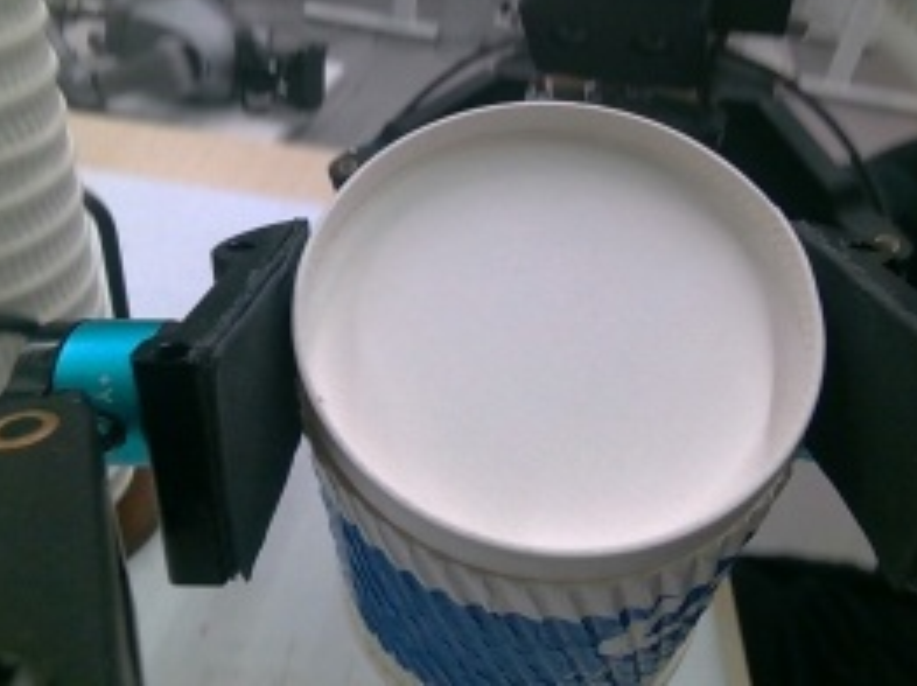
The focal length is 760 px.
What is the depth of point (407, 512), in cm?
7.7
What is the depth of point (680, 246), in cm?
9.6
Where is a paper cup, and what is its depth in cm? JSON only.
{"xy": [561, 337], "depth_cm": 9.0}
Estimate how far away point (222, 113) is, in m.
2.011
